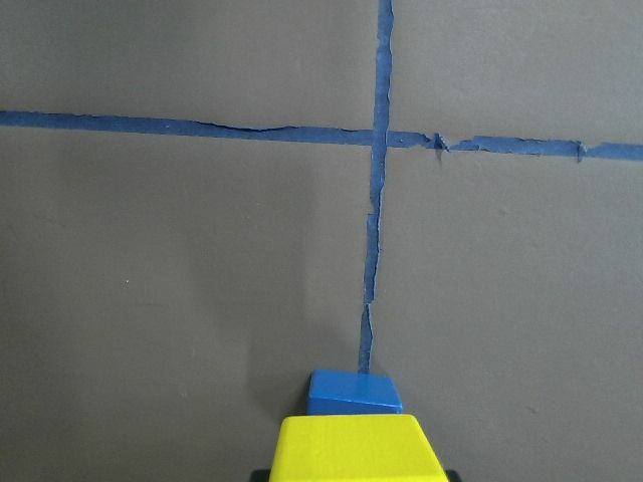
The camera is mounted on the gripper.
Q1. How much distance lies between the point at (x=510, y=370) and the point at (x=47, y=46), point to point? In cm, please. Just the number.
A1. 35.9

Q2. If I'm looking through this camera, how far away is the point at (x=37, y=89)? In cm, please. Just the number.
A2. 29.7

Q3. What's the z-distance of the point at (x=147, y=165) from the camera? In cm, please. Just the number.
A3. 29.7

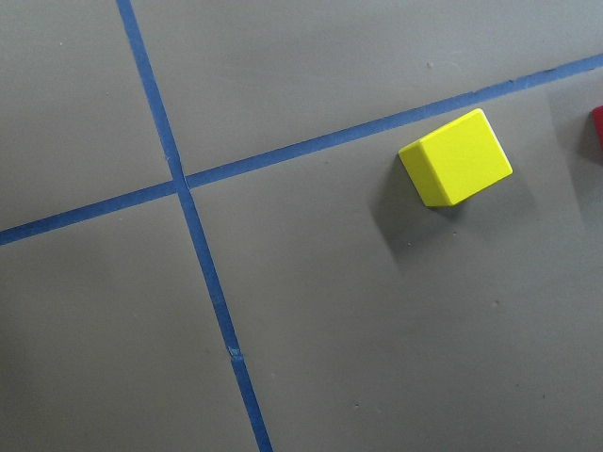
Q4. How much distance lies between the point at (x=108, y=150) and the point at (x=415, y=339), point to point? In cm, please. Just the number.
A4. 27.2

Q5. If I'm looking through this camera, how far away is the point at (x=108, y=150)? In cm, please. Just the number.
A5. 32.2

Q6. What's the z-distance of the point at (x=24, y=261) from the camera? In cm, please. Just the number.
A6. 32.0

